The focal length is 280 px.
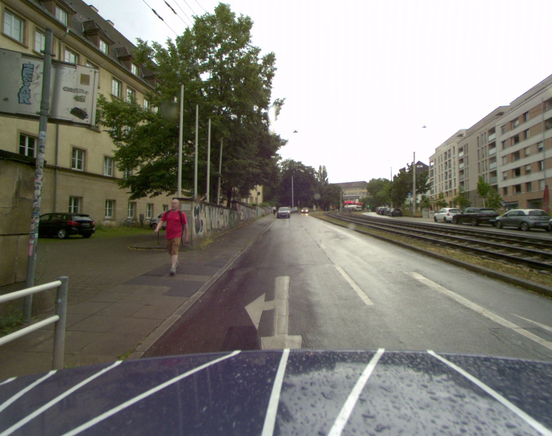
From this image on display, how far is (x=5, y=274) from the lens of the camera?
3625mm

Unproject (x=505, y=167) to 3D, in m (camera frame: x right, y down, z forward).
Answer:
(42.59, -9.36, 49.90)

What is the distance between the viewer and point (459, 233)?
1676 centimetres

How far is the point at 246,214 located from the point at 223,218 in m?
8.59

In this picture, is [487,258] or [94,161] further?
[94,161]

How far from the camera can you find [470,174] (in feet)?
209

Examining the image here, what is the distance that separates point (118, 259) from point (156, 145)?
911 cm

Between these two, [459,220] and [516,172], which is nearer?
[459,220]

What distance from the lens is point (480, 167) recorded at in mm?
59352

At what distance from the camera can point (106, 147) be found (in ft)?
84.0

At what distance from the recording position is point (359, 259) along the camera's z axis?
8.58 metres

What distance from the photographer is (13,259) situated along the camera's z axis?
12.2 ft

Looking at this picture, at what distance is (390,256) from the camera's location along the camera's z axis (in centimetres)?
889

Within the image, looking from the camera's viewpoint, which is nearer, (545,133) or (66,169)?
(66,169)

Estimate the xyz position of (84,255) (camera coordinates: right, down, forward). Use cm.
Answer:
(-706, 135, 1071)

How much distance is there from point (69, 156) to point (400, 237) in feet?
80.3

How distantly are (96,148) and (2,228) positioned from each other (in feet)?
81.9

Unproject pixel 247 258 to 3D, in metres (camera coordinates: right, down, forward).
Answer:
(-0.96, 1.37, 9.65)

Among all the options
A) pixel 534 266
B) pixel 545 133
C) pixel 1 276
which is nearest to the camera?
pixel 1 276

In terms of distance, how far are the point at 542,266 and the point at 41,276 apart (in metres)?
11.5

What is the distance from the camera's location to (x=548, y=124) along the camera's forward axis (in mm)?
39176

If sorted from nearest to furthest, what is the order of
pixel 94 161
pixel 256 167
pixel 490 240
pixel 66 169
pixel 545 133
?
1. pixel 490 240
2. pixel 256 167
3. pixel 66 169
4. pixel 94 161
5. pixel 545 133

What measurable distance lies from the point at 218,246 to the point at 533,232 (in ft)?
65.7
